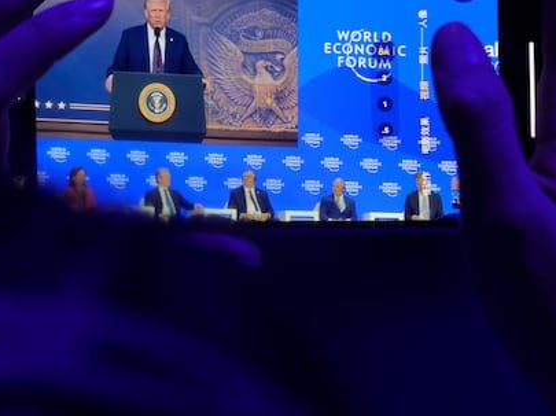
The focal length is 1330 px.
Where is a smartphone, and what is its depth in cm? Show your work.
Pixel: (284, 76)
Endpoints: (17, 129), (536, 39)
Size in pixels = √((536 − 17)² + (129 − 39)²) = 527 px
Physical size ≈ 15.3 cm
Distance from the camera = focal length × physical size ÷ size in pixels = 1330 × 15.3 ÷ 527 = 38.6 cm
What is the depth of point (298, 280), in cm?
41.9
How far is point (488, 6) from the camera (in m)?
0.378
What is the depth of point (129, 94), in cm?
38.2
